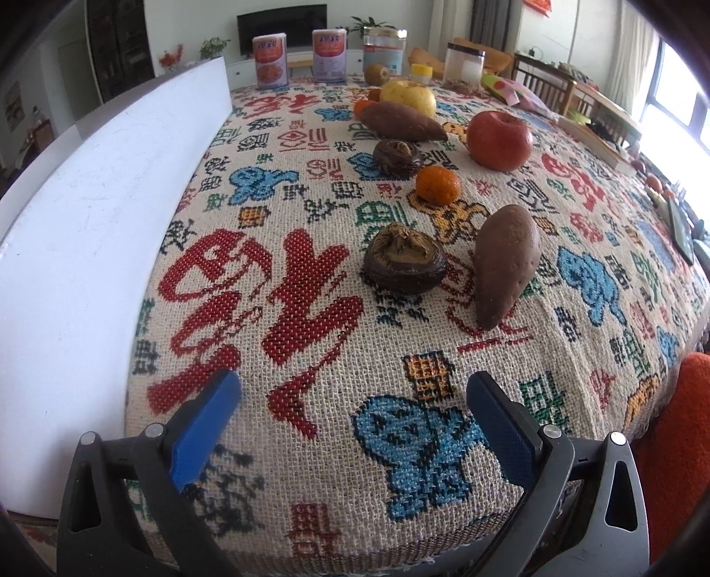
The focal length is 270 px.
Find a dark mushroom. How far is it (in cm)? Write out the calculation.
Position in the image: (405, 261)
Opposite edges: (369, 245), (443, 277)
Apparent size = √((443 - 369)² + (277 - 245)²) = 81 px
Physical size ≈ 3.9 cm
Distance from the camera = focal length × physical size / apparent size = 270 × 3.9 / 81 = 13.0 cm
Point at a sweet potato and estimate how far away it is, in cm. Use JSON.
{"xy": [390, 119], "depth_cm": 22.7}
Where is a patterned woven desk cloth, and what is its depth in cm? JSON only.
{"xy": [351, 459], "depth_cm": 9.5}
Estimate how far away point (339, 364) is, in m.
0.12
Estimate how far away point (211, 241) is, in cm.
16.1
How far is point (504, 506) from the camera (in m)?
0.08
